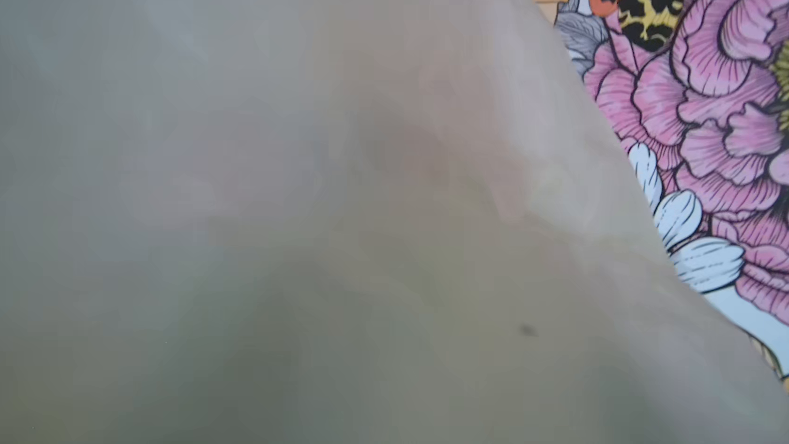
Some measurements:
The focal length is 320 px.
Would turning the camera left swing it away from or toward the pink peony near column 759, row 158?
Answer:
Away from.
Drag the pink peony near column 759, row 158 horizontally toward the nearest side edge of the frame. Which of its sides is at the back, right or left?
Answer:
Left.
